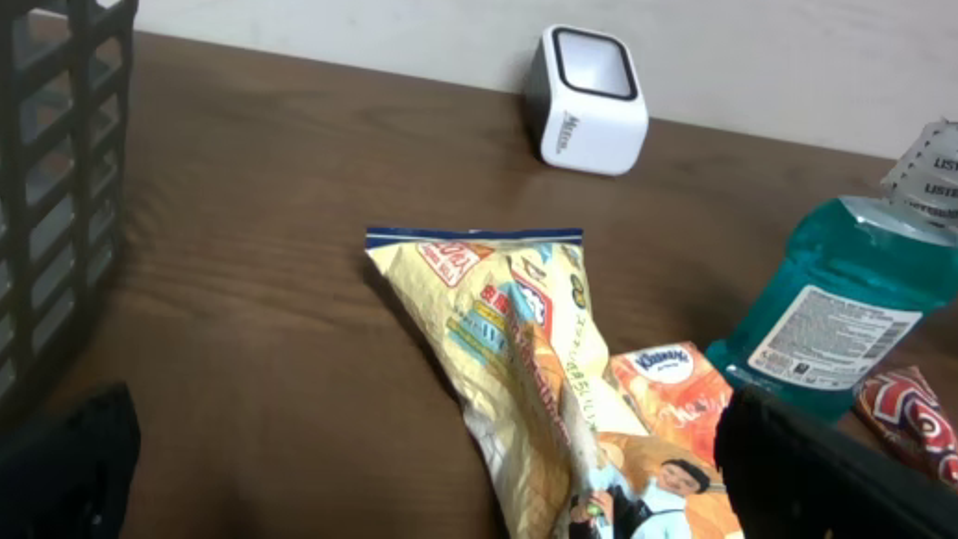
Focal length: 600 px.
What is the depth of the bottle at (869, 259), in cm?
26.2
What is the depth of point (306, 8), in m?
0.568
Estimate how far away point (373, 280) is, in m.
0.359
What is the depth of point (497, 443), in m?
0.266
